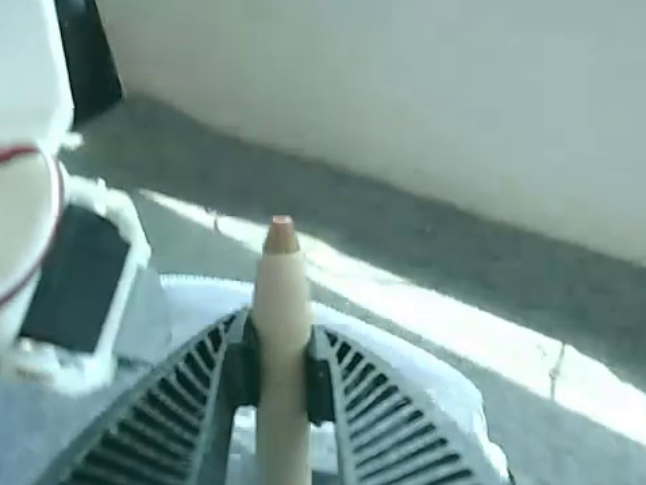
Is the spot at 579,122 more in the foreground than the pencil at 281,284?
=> no
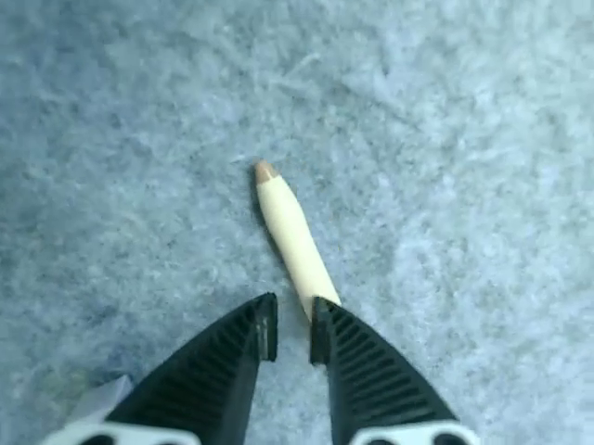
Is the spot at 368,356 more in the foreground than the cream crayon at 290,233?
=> yes
